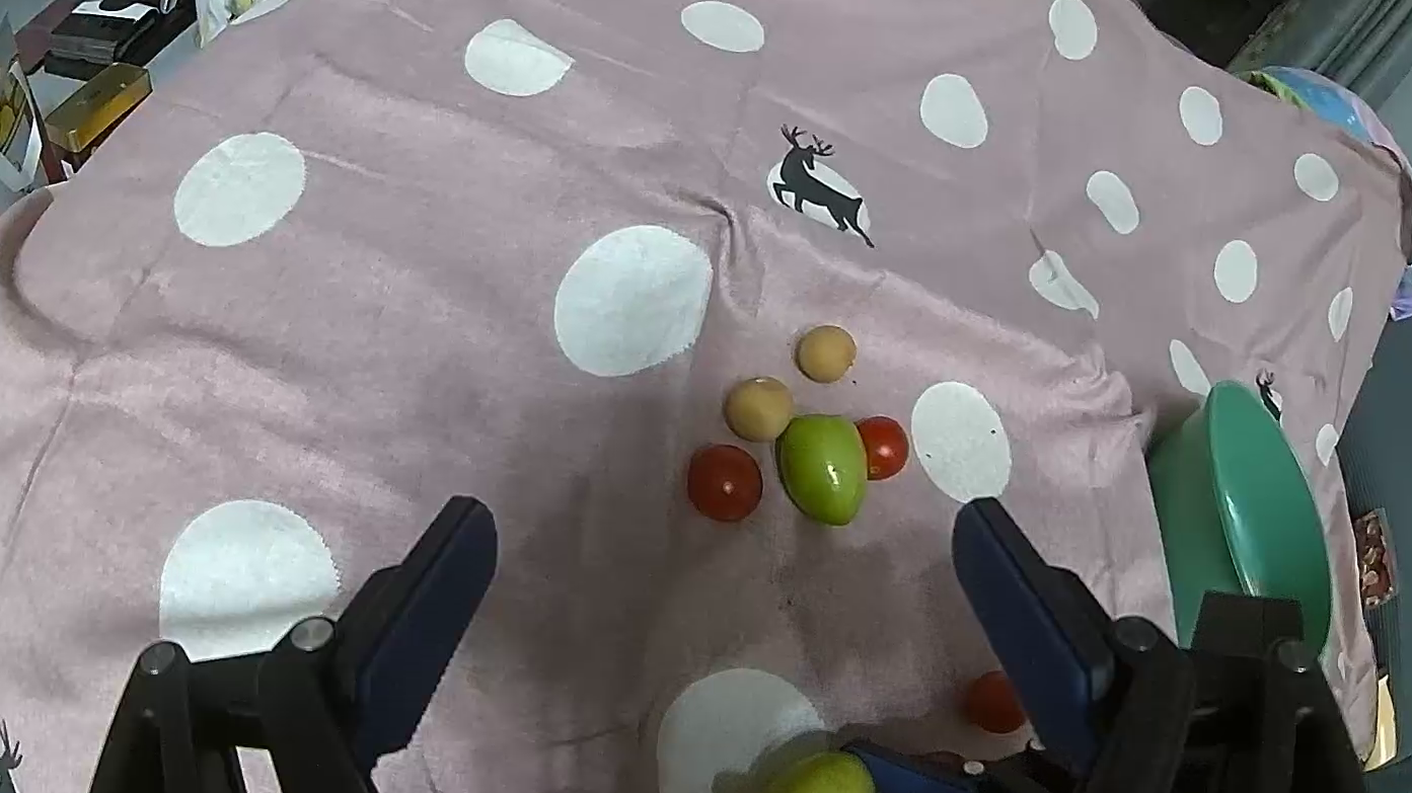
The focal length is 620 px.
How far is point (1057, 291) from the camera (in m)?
0.387
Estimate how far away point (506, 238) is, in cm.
25.4
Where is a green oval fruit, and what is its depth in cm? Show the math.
Position in the image: (822, 453)
Opposite edges: (822, 415), (822, 522)
Size in the image = 522 − 415 = 107 px
Real size ≈ 4.1 cm
Distance = focal length × real size / size in the image = 620 × 4.1 / 107 = 23.8 cm
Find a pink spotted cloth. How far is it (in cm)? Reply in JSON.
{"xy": [665, 82], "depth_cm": 36.9}
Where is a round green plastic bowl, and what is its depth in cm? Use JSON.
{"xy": [1199, 485], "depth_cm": 26.0}
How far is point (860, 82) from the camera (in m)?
0.444
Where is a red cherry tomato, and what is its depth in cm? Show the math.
Position in the image: (721, 480)
Opposite edges: (725, 445), (725, 522)
Size in the image = 522 − 445 = 77 px
Real size ≈ 2.8 cm
Distance = focal length × real size / size in the image = 620 × 2.8 / 77 = 22.5 cm
